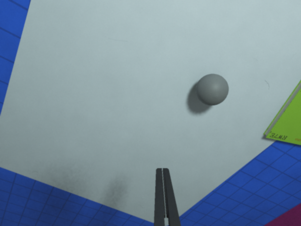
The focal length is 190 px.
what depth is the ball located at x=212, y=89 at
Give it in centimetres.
Estimated at 23.1 centimetres.
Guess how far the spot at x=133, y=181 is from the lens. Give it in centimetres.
Roughly 37.9 centimetres.
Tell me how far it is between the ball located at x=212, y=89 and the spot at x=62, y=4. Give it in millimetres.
207 millimetres or so.
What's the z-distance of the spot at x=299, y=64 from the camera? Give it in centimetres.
About 25.5 centimetres from the camera.
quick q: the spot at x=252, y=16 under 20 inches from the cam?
Yes
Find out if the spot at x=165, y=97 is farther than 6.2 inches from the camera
Yes
